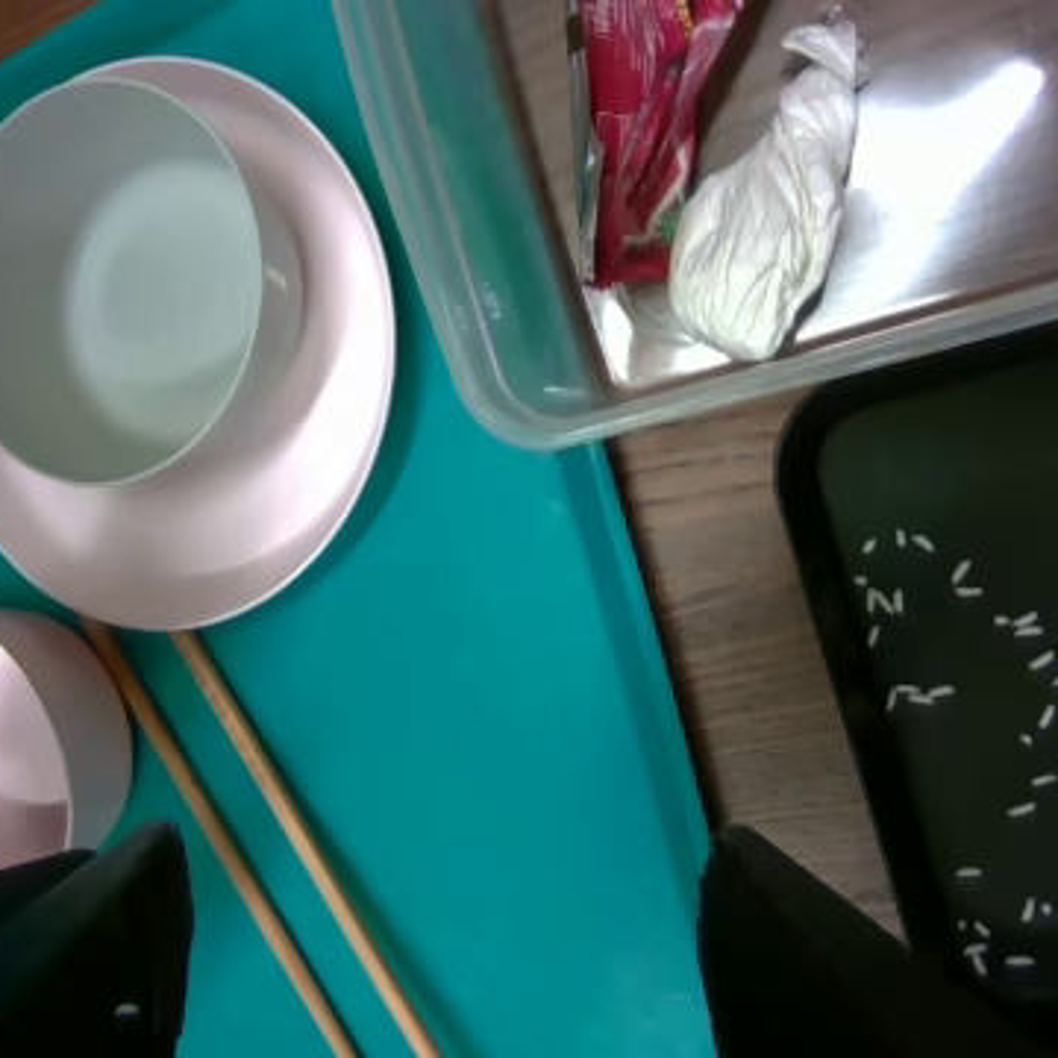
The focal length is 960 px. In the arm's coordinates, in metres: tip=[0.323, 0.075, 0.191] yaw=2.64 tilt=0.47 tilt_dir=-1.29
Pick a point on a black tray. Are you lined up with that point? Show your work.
Black tray: pixel (930, 451)
Spot straight below the gripper: (673, 577)
Error right in the image ≈ 0.066 m
Error up in the image ≈ 0.037 m
Image right, in the arm's axes = (cos(yaw), sin(yaw)) = (cos(2.64), sin(2.64)) = (-0.877, 0.481)
Image up, in the arm's axes = (-sin(yaw), cos(yaw)) = (-0.481, -0.877)
Move = error right × image right + error up × image up = 0.066 × (-0.877, 0.481) + 0.037 × (-0.481, -0.877) = (-0.076, -0.001) m
Target = tip + move = (0.323, 0.075) + (-0.076, -0.001) = (0.247, 0.074) m
Length of the move = √((-0.076)² + (-0.001)²) = 0.076 m
Lined up (within 0.02 m)? 0.076 ≥ 0.02, so no
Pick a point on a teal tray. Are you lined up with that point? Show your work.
Teal tray: pixel (445, 671)
Spot straight below the gripper: (673, 577)
Error right in the image ≈ -0.070 m
Error up in the image ≈ -0.034 m
Image right, in the arm's axes = (cos(yaw), sin(yaw)) = (cos(2.64), sin(2.64)) = (-0.877, 0.481)
Image up, in the arm's axes = (-sin(yaw), cos(yaw)) = (-0.481, -0.877)
Move = error right × image right + error up × image up = -0.070 × (-0.877, 0.481) + (-0.034) × (-0.481, -0.877) = (0.078, -0.004) m
Target = tip + move = (0.323, 0.075) + (0.078, -0.004) = (0.401, 0.071) m
Length of the move = √(0.078² + (-0.004)²) = 0.078 m
Lined up (within 0.02 m)? 0.078 ≥ 0.02, so no
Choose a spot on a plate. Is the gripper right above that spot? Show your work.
Plate: pixel (160, 553)
Spot straight below the gripper: (673, 577)
Error right in the image ≈ -0.175 m
Error up in the image ≈ 0.000 m
Image right, in the arm's axes = (cos(yaw), sin(yaw)) = (cos(2.64), sin(2.64)) = (-0.877, 0.481)
Image up, in the arm's axes = (-sin(yaw), cos(yaw)) = (-0.481, -0.877)
Move = error right × image right + error up × image up = -0.175 × (-0.877, 0.481) + 0.000 × (-0.481, -0.877) = (0.153, -0.084) m
Target = tip + move = (0.323, 0.075) + (0.153, -0.084) = (0.476, -0.009) m
Length of the move = √(0.153² + (-0.084)²) = 0.175 m
Lined up (within 0.02 m)? 0.175 ≥ 0.02, so no
